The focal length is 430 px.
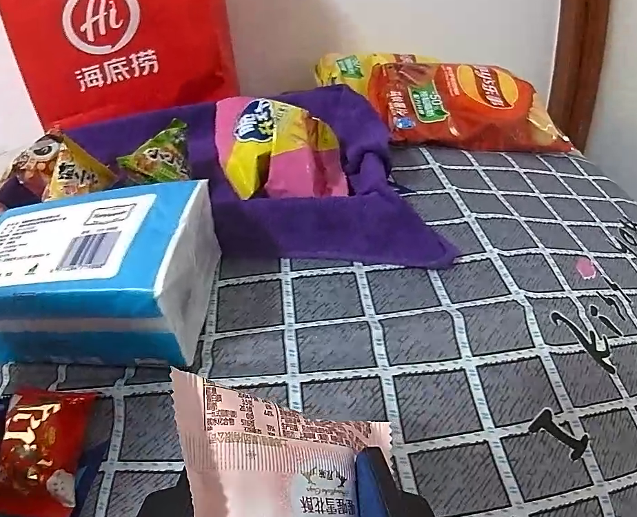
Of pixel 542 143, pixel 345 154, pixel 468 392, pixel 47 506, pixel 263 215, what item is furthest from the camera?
pixel 542 143

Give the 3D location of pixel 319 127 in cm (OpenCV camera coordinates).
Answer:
(0.2, -10.0, 31.3)

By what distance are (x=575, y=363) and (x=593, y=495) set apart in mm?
73

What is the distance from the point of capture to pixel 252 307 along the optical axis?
0.227m

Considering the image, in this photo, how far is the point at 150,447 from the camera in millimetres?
160

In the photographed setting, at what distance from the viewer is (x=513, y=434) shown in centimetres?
16.0

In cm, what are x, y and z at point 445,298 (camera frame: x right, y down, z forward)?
(6.9, 2.0, 22.5)

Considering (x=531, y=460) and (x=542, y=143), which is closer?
(x=531, y=460)

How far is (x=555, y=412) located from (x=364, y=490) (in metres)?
0.124

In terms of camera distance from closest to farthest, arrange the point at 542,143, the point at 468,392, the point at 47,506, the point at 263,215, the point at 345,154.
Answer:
the point at 47,506, the point at 468,392, the point at 263,215, the point at 345,154, the point at 542,143

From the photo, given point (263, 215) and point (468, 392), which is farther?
point (263, 215)

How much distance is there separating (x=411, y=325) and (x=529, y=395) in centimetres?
6.8

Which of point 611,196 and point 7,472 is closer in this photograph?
point 7,472

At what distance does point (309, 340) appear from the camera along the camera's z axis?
0.662 ft

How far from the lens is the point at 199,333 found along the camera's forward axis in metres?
0.209

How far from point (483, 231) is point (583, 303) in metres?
0.081

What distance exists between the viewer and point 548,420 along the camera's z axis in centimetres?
16.3

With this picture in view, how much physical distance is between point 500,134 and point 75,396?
1.274ft

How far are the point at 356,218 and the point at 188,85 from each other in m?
0.276

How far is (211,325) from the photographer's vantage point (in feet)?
0.715

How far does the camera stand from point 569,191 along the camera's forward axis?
0.326 meters

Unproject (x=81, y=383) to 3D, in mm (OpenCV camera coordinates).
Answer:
(-121, 59, 185)

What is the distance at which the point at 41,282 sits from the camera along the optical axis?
6.57 inches
